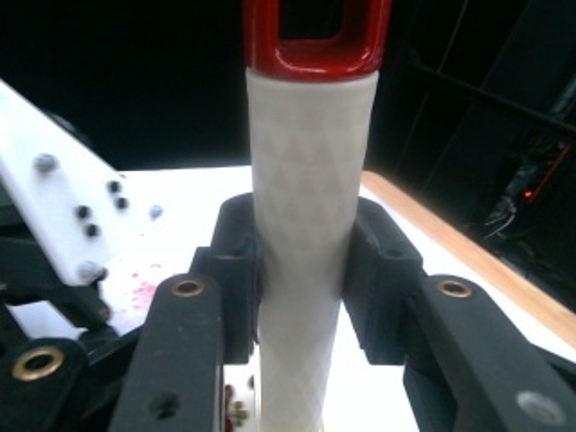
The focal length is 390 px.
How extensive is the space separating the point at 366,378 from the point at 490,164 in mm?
1300

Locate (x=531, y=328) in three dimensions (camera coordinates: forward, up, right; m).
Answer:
(0.372, -0.104, 0.224)

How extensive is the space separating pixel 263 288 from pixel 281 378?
0.031 m

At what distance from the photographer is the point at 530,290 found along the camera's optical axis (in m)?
0.460

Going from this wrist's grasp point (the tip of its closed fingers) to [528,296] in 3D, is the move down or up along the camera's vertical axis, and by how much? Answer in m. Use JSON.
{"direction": "down", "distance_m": 0.083}

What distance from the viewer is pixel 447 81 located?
1.194 metres

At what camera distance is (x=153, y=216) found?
16.6 centimetres

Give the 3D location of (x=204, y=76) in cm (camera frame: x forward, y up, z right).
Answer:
(97.9, 35.4, -21.3)

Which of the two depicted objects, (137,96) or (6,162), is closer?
(6,162)

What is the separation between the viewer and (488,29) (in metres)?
1.167

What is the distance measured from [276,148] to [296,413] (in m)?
0.085

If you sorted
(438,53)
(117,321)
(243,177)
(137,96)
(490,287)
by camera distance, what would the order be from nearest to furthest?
1. (117,321)
2. (490,287)
3. (243,177)
4. (137,96)
5. (438,53)

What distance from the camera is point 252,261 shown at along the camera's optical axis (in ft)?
0.256

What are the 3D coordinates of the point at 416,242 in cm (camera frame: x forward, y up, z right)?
(45.6, -3.0, 14.6)

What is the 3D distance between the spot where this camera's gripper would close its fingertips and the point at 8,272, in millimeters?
103

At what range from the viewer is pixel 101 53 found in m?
0.817

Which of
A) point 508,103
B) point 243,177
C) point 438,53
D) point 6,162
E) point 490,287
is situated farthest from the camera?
point 438,53

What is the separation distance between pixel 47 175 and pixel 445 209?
1467 millimetres

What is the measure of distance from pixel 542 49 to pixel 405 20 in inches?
16.24

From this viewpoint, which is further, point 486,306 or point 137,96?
point 137,96

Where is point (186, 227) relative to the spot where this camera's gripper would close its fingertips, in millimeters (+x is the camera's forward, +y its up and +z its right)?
(256, -5, -100)

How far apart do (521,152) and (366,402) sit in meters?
1.714

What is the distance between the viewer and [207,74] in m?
0.980

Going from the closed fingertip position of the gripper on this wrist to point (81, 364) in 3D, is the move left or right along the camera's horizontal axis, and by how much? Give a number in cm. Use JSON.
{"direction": "left", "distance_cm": 3.3}

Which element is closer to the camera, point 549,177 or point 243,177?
point 243,177

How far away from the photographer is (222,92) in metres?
1.031

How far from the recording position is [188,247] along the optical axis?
0.344m
